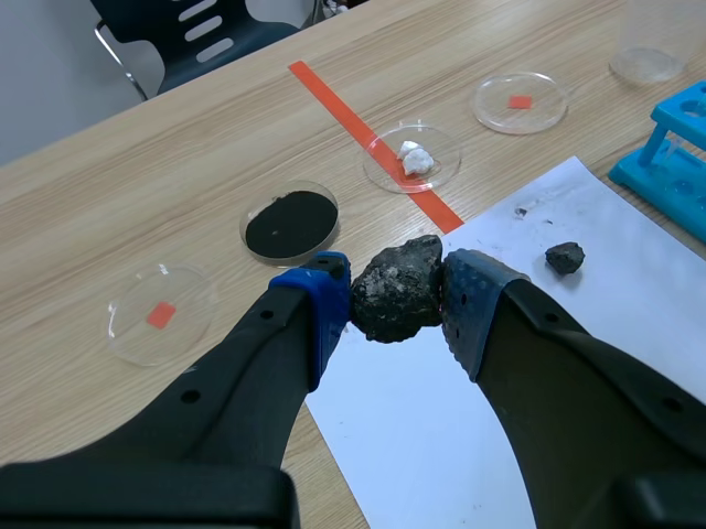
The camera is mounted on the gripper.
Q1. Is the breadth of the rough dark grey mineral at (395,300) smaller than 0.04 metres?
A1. Yes

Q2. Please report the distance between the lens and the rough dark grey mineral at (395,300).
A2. 129 millimetres

